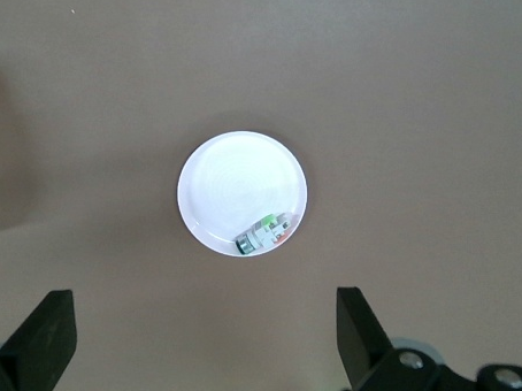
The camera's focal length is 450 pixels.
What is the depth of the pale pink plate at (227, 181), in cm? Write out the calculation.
Actual size ≈ 18.6 cm
Edge pixels: (177, 194), (307, 194)
Size in pixels = 307 - 177 = 130 px
Depth = focal length · actual size / size in pixels = 450 · 18.6 / 130 = 64.4 cm
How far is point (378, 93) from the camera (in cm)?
62.6
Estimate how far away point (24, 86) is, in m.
0.63
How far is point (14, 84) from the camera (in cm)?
63.1
